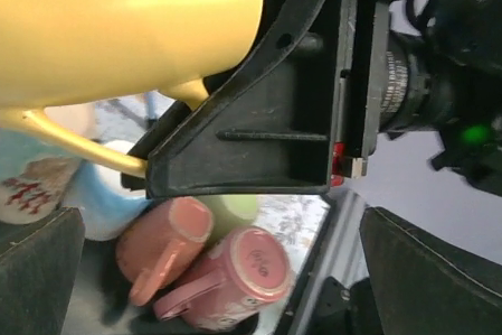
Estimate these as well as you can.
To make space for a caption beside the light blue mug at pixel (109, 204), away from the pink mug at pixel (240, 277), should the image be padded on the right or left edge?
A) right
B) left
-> B
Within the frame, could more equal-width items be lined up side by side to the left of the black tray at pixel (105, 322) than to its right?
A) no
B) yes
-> A
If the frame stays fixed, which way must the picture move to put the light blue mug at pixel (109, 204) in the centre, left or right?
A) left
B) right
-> B
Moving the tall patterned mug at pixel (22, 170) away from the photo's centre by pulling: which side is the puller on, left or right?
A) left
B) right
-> A
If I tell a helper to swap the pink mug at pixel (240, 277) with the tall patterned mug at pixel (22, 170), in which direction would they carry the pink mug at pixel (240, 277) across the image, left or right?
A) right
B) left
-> B
